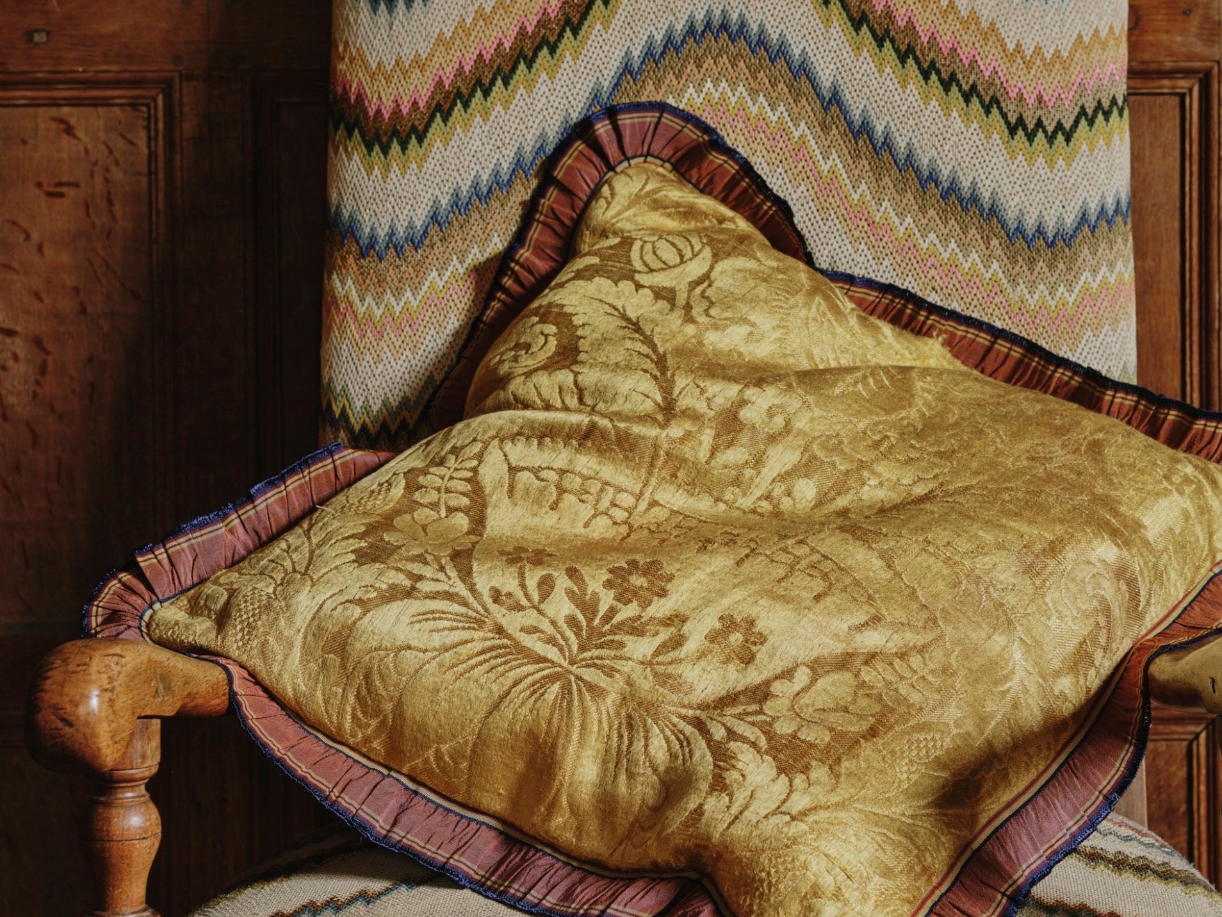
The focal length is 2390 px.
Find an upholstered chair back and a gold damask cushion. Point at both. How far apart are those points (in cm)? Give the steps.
Upholstered chair back: at (739, 15), depth ≈ 154.3 cm
Gold damask cushion: at (734, 611), depth ≈ 130.1 cm
Offset in the image plane ≈ 37.0 cm
Depth offset = 154.3 − 130.1 = 24.2 cm
Total distance = √(offset in the image plane² + depth offset²) = √(37.0² + 24.2²) = 44.2 cm
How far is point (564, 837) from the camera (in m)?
1.274
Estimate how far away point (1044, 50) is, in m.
1.529
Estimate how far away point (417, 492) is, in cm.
135.6
